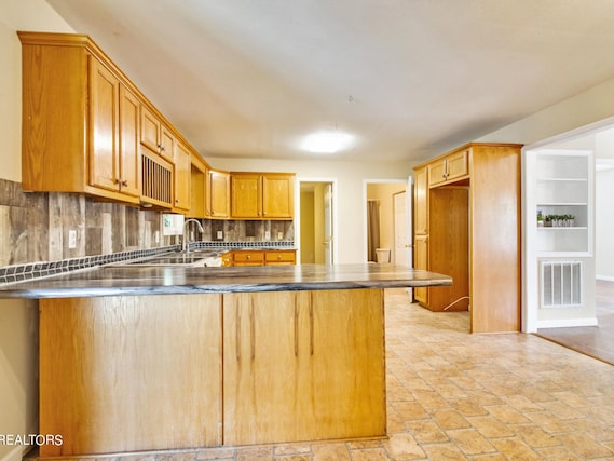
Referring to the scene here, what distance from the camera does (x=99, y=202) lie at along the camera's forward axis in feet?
8.12

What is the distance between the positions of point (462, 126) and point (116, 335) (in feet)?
14.0

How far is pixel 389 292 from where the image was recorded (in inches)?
266

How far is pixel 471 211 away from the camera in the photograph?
3830 mm

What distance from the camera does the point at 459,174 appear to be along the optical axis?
4044mm

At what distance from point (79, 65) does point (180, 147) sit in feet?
6.18

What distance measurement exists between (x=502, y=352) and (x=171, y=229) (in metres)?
3.87

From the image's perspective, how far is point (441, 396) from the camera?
2.37 metres

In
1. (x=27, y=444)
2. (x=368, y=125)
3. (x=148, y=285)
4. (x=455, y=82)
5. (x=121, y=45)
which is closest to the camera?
(x=148, y=285)

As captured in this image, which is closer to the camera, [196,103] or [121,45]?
[121,45]

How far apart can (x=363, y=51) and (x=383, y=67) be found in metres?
0.31

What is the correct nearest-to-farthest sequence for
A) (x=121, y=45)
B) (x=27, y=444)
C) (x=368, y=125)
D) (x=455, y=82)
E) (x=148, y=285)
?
(x=148, y=285)
(x=27, y=444)
(x=121, y=45)
(x=455, y=82)
(x=368, y=125)

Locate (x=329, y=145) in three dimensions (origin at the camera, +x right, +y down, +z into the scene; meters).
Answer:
(0.30, -1.14, 4.37)

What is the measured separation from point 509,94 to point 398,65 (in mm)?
1355

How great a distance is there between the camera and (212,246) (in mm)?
5755

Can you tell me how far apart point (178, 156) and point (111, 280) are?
218 cm

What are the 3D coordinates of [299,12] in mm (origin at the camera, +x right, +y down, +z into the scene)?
(-43, -1294, 1951)

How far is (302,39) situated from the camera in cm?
222

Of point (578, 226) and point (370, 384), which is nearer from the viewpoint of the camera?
point (370, 384)

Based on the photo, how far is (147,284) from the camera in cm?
149

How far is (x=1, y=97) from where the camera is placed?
5.22ft

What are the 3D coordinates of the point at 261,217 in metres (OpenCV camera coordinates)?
(-0.78, -0.22, 5.69)

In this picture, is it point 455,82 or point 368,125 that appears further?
point 368,125
